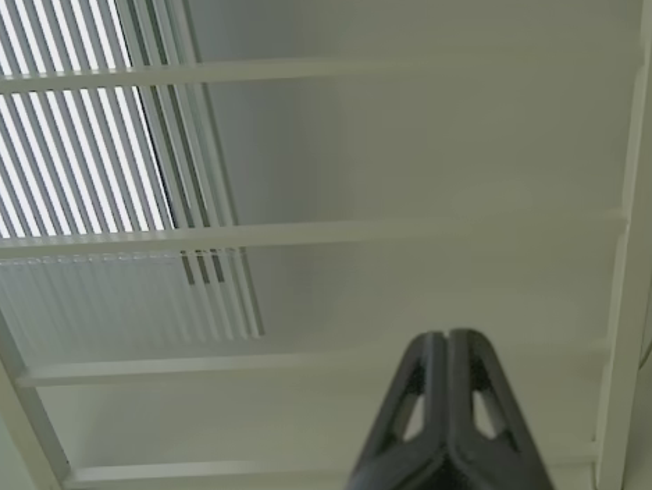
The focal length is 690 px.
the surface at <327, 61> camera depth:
0.735 metres
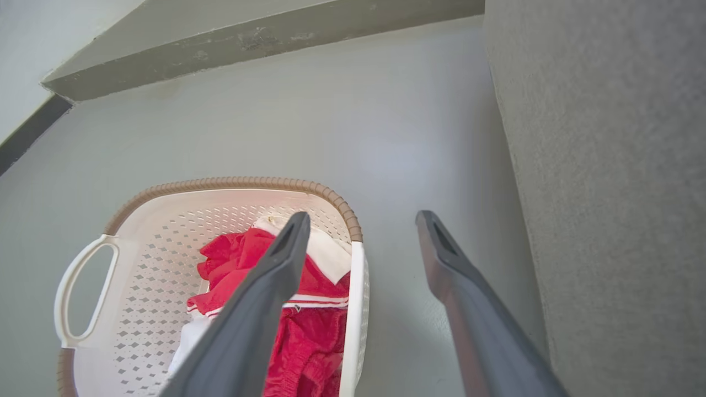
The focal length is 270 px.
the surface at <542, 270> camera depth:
0.185 metres
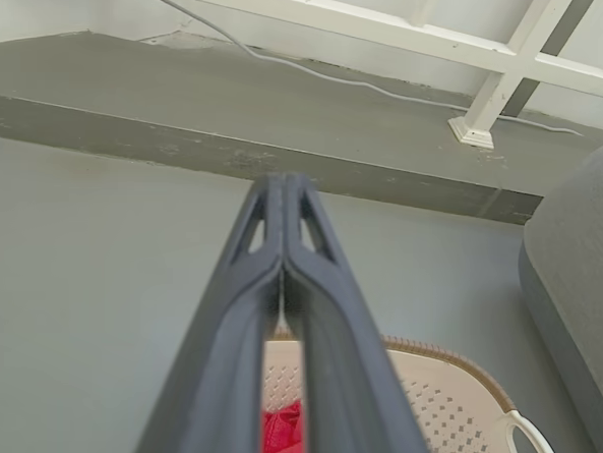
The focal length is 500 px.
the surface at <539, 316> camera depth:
0.685 metres
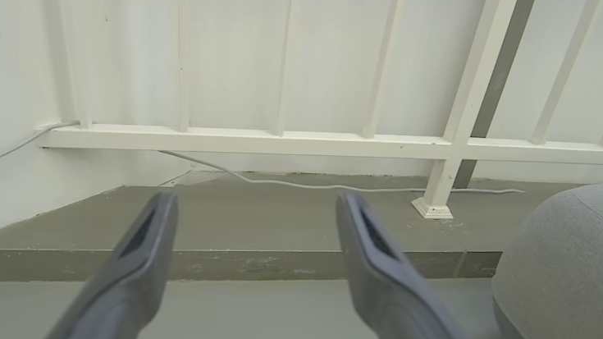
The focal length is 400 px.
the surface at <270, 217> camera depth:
0.866 metres
